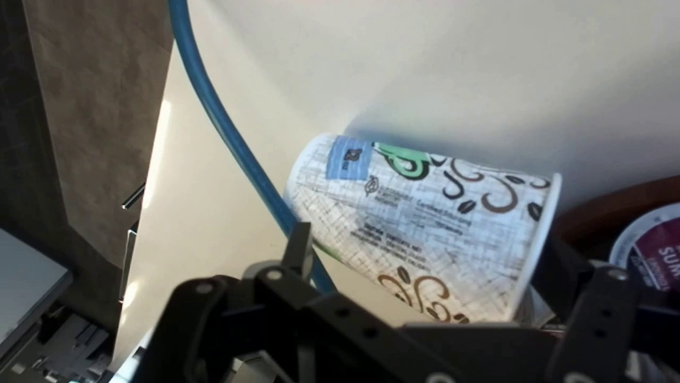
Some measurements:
How long would a straight line from the surface at 554,115 to the styrofoam cup near 419,223 be (centimetres)? 7.5 centimetres
distance from camera to the styrofoam cup near 419,223 (centimetres)? 16.1 centimetres
Determine whether the surface at 156,248 is positioned at a distance of less than 100 centimetres from the camera. Reply YES or NO. YES
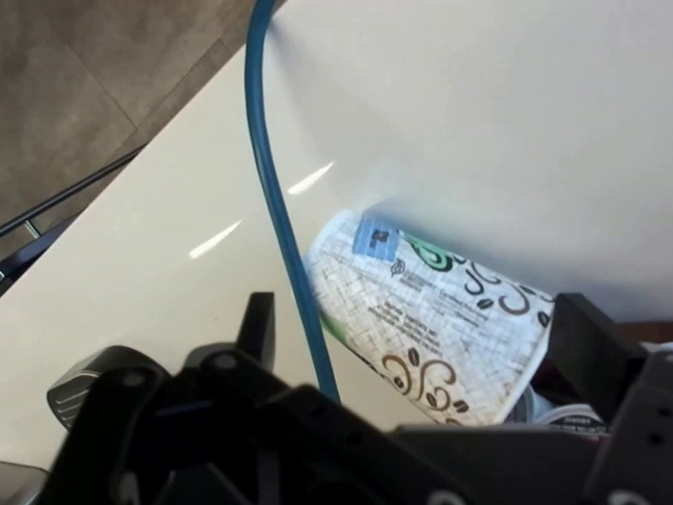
How long would a straight line from the surface at 174,70 to the surface at 100,318 be (centimetres)? 113.3 centimetres
distance from camera to the surface at 522,275 (centimetres)? 27.2 centimetres
Determine whether the surface at 671,256 is positioned at a distance of less than 30 centimetres from the camera. Reply YES or NO. YES
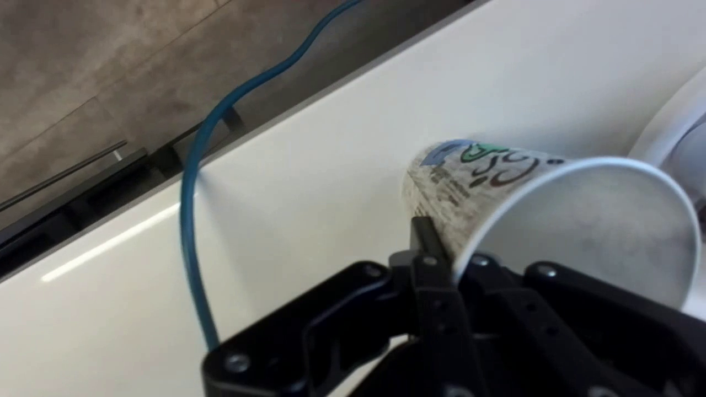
How long would a straight line from the surface at 213,90 to the white plate near 651,144 be (centimetres)? 113.4 centimetres
distance from camera to the white plate near 651,144 (centimetres)? 22.7 centimetres
Determine whether the surface at 534,46 is positioned at a distance of less than 10 centimetres from the camera. Reply YES or NO. NO
